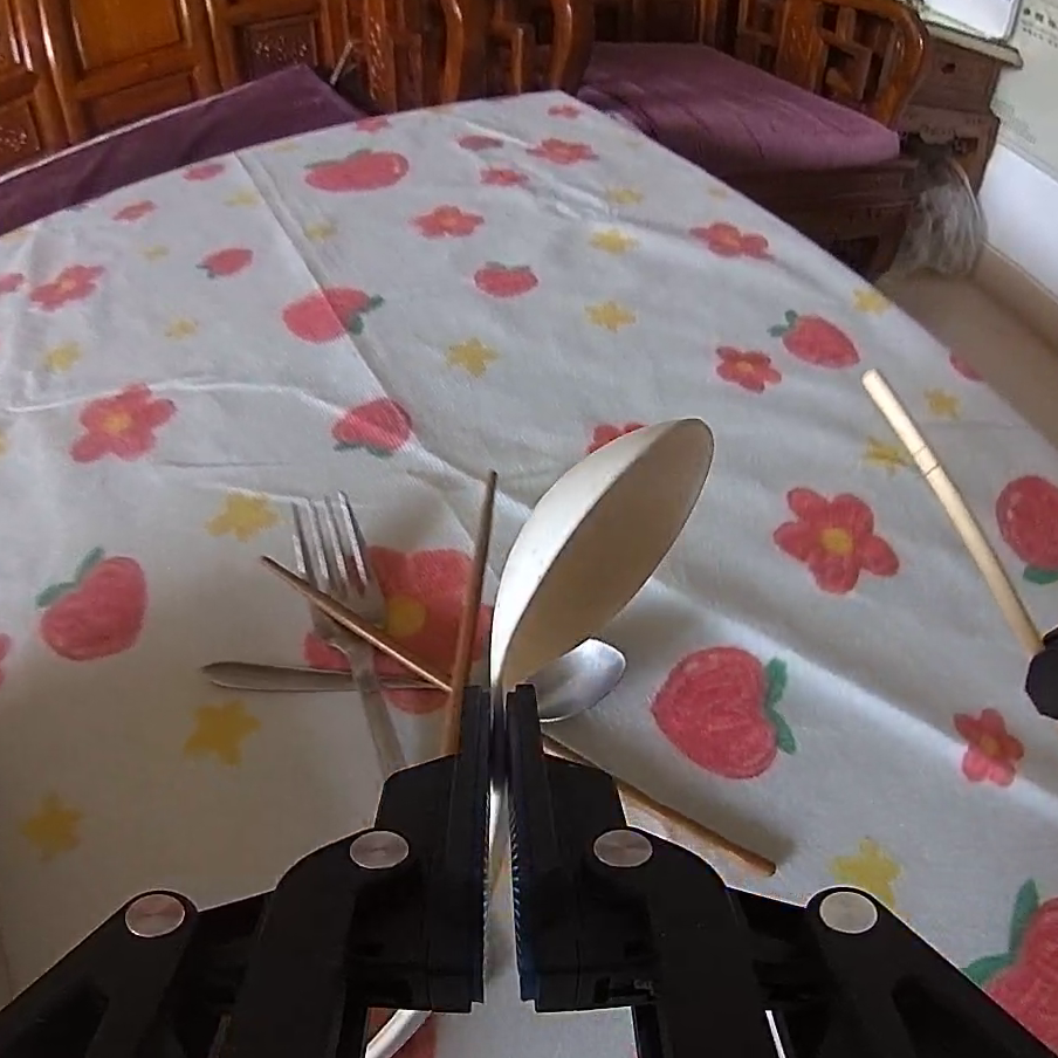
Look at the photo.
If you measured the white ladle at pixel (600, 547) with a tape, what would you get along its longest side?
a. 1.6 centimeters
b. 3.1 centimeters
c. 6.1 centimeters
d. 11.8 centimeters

c

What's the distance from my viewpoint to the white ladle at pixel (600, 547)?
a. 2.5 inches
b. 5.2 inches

b

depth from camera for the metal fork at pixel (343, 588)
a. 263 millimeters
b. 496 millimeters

a

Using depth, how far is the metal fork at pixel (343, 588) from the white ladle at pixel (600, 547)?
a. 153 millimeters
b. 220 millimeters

a

